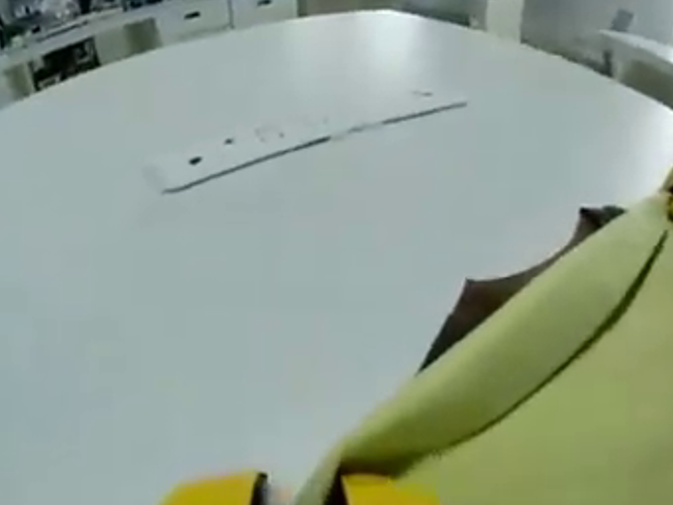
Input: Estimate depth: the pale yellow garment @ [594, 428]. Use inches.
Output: Around 4.9 inches.
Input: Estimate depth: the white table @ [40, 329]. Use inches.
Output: Around 6.6 inches.
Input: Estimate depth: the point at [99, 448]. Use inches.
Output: Around 4.9 inches.
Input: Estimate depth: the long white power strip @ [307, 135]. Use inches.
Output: Around 12.5 inches.
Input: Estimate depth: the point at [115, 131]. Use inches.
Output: Around 14.5 inches.
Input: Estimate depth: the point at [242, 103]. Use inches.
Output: Around 15.4 inches.
